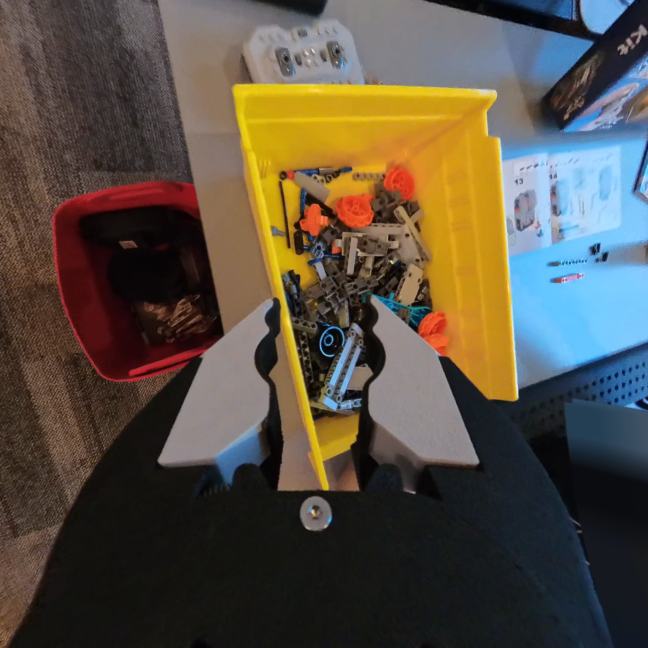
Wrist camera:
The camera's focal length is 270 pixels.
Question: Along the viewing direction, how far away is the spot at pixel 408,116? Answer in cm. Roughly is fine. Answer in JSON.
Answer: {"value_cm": 22}

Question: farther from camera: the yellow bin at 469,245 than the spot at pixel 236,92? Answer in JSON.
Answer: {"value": true}

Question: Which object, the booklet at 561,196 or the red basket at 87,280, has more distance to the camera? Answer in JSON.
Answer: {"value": "red basket"}

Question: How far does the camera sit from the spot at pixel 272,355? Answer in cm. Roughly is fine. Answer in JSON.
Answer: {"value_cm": 11}

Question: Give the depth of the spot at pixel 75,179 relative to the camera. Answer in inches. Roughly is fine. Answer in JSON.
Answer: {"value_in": 30}

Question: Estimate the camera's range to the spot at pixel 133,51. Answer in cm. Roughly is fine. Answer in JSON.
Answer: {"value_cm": 77}

